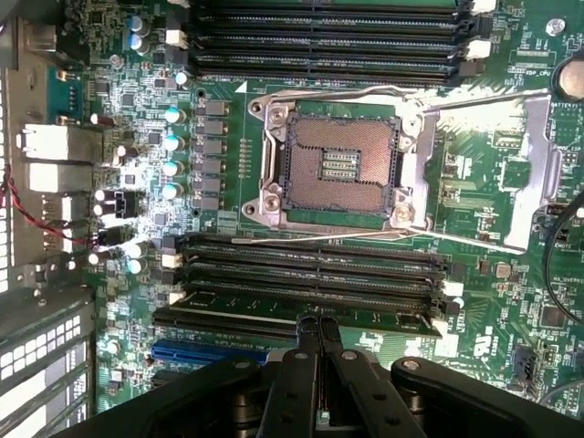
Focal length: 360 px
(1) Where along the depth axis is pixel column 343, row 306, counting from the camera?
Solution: 0.197 m
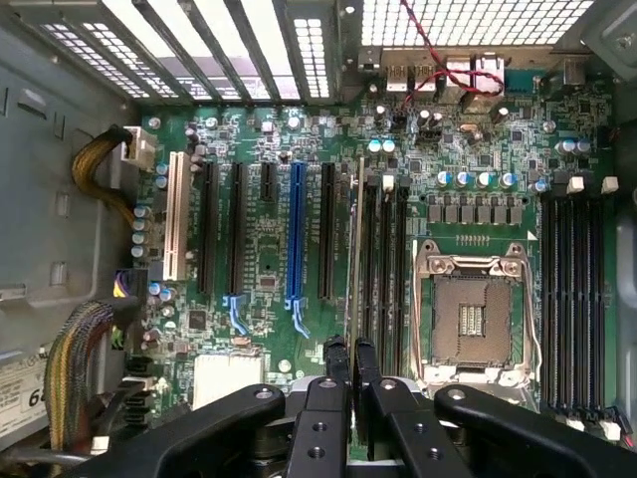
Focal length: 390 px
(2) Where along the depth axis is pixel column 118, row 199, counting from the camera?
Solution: 0.256 m
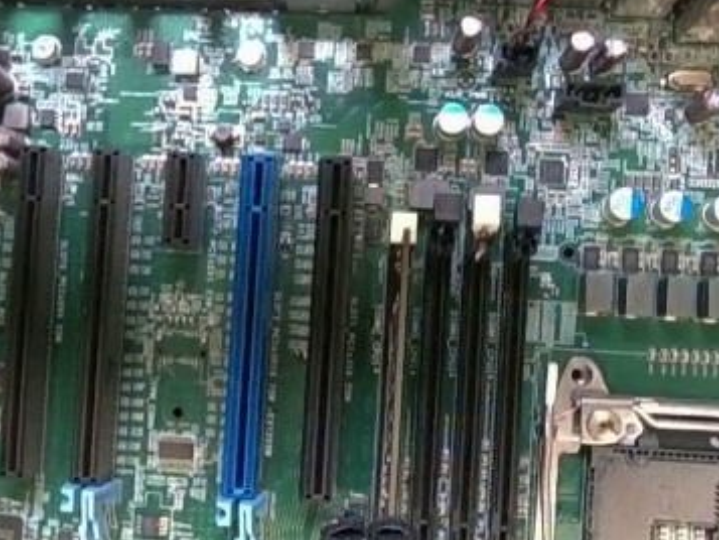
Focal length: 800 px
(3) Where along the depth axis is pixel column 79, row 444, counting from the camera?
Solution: 0.201 m
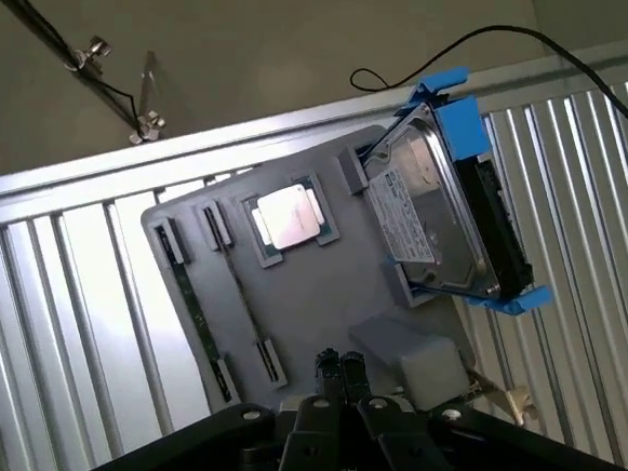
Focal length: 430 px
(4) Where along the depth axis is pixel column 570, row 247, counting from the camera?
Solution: 0.374 m
